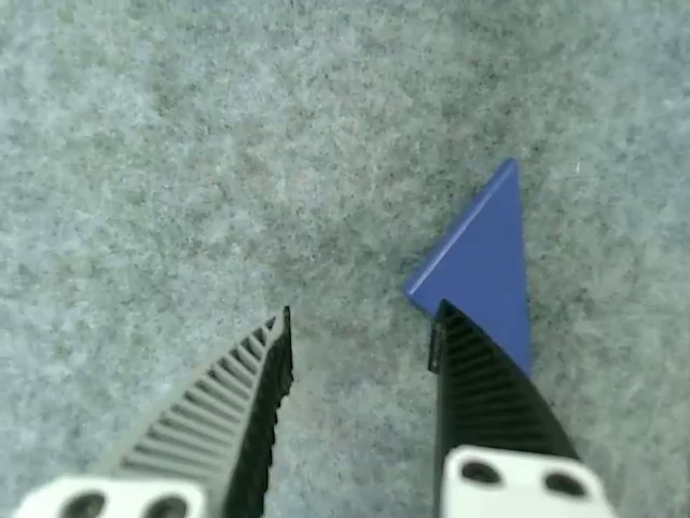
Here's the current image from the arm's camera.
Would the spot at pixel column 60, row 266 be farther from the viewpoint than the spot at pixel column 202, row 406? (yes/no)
Yes
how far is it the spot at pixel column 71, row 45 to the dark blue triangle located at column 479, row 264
Measured in 3D, the distance from the spot at pixel column 71, row 45 to the dark blue triangle located at column 479, row 264 is 12.3 centimeters.
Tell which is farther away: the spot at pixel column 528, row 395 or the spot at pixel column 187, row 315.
Of the spot at pixel column 528, row 395 and the spot at pixel column 187, row 315, the one farther from the camera is the spot at pixel column 187, row 315.
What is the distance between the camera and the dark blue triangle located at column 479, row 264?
The photo places the dark blue triangle located at column 479, row 264 at a depth of 13.7 centimeters.
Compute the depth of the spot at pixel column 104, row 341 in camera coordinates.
The depth at the spot at pixel column 104, row 341 is 13.5 centimeters.
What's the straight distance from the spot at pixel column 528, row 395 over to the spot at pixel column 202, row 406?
Between the spot at pixel column 528, row 395 and the spot at pixel column 202, row 406, the distance is 6.1 centimeters.
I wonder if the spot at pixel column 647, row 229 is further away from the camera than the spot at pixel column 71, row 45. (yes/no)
Yes
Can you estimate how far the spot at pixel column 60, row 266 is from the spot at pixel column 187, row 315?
Taking depth into account, the spot at pixel column 187, row 315 and the spot at pixel column 60, row 266 are 3.5 centimeters apart.
